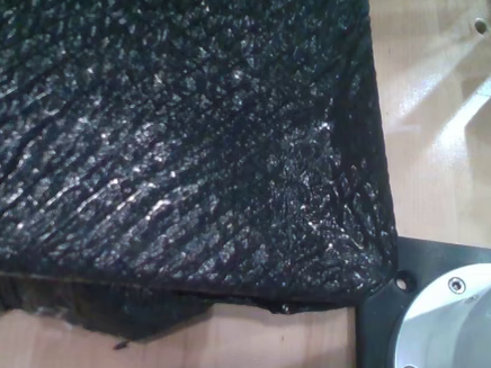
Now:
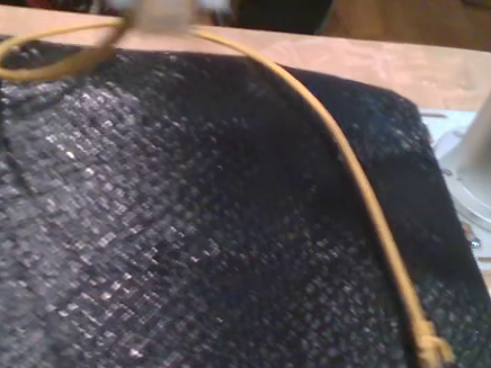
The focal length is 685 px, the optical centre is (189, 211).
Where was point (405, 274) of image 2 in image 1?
out of view
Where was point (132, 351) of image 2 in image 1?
out of view
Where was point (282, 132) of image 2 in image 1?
out of view
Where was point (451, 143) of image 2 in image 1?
out of view
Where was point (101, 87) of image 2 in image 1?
out of view
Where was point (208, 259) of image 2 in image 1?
out of view
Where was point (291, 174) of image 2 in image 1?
out of view
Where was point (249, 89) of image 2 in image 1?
out of view
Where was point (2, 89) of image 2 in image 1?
out of view
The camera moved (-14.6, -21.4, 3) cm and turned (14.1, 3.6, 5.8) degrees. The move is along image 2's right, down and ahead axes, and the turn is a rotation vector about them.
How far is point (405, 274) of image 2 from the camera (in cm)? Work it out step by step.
Same point in image 1: out of view, so can't triangulate
Depth ≈ 42.9 cm
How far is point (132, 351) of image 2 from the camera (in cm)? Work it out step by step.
Same point in image 1: out of view, so can't triangulate
Depth ≈ 36.5 cm
